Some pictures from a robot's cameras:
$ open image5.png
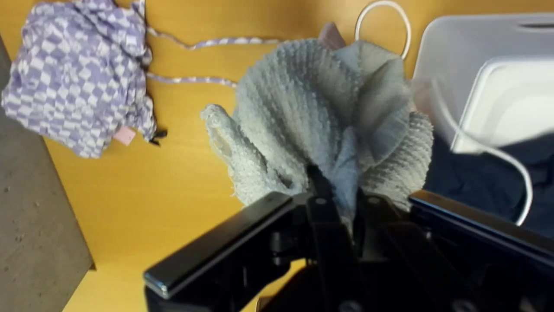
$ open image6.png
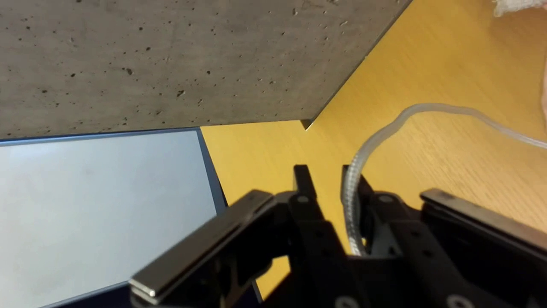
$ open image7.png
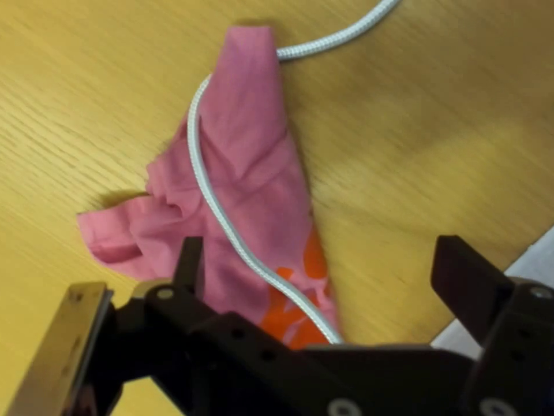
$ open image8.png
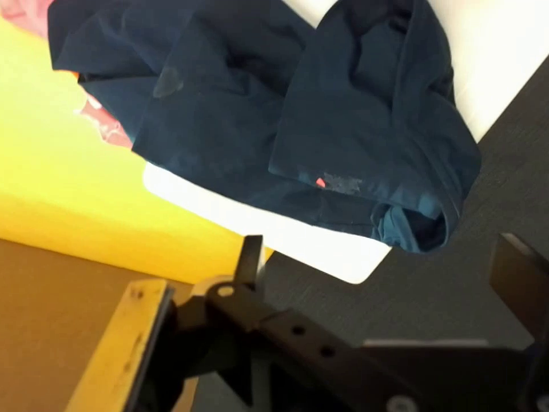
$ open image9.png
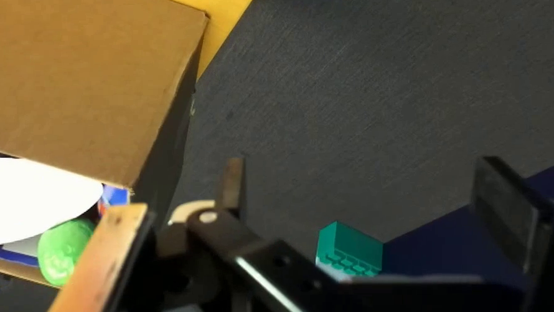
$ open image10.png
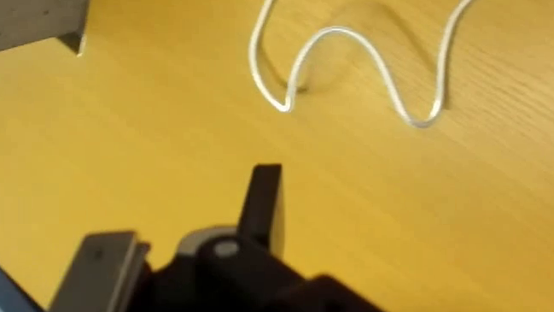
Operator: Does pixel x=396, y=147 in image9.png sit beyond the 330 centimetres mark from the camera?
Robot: no
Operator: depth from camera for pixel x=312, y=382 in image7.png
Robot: around 7.7 centimetres
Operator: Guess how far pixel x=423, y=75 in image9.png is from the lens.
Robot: around 151.6 centimetres
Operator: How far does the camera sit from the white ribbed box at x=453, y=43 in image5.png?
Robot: around 40.6 centimetres
